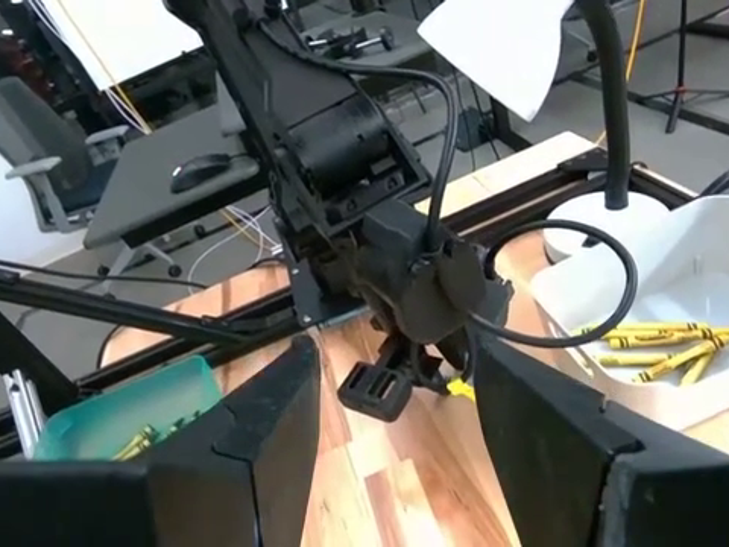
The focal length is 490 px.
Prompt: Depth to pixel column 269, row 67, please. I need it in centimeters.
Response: 31.8 centimeters

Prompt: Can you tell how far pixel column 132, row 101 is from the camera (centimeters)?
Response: 280.9 centimeters

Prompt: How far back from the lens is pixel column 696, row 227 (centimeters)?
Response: 43.3 centimeters

